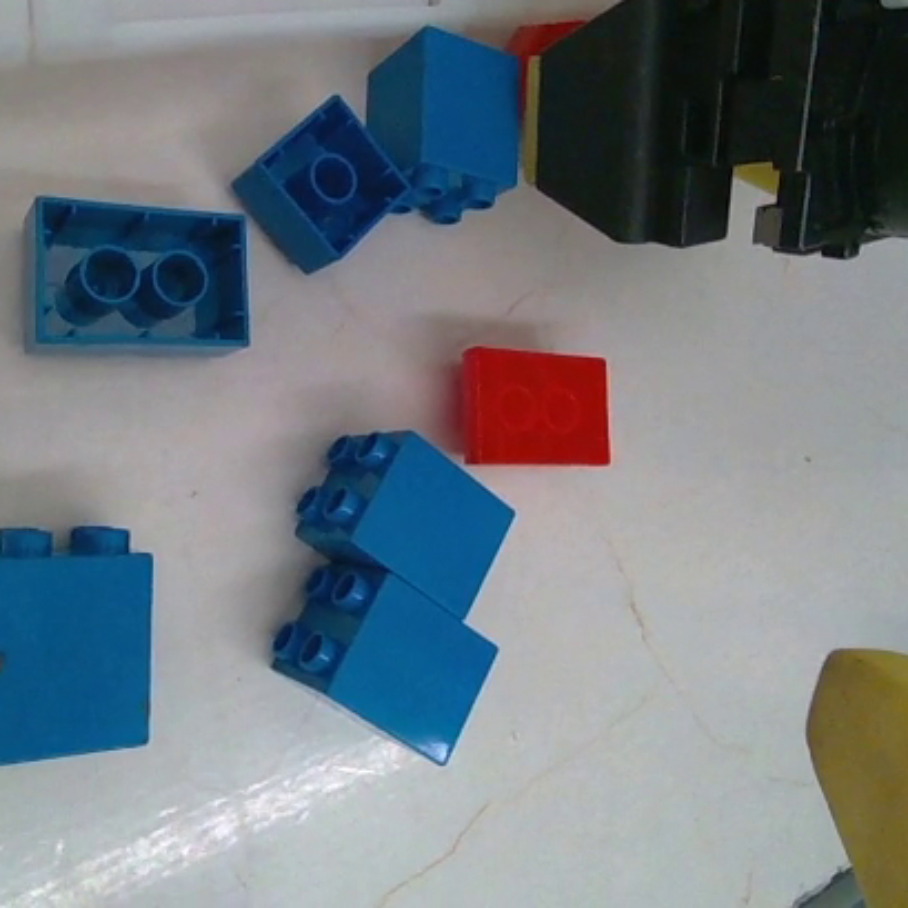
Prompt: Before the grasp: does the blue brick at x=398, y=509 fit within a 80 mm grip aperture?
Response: Yes.

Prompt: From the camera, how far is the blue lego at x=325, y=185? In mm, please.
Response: About 228 mm.

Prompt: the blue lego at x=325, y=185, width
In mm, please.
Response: About 36 mm.

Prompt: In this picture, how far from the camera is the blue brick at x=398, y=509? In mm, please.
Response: About 209 mm.

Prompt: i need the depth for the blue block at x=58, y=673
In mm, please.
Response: About 168 mm.

